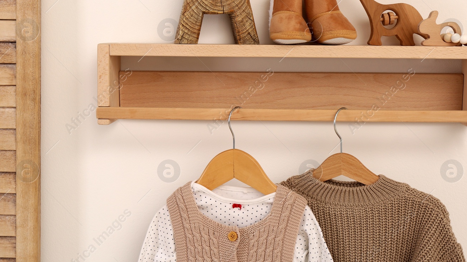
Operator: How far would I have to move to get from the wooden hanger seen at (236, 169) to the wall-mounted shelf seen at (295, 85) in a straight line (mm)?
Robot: Just about 168 millimeters.
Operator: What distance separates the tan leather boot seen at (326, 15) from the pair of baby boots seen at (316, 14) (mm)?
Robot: Around 17 millimeters.
